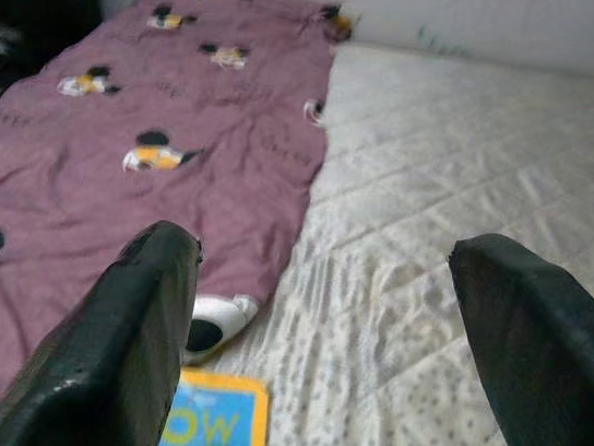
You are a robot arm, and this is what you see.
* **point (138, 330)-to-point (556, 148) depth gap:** 85.1 cm
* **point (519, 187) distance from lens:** 78.2 cm
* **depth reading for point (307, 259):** 59.0 cm
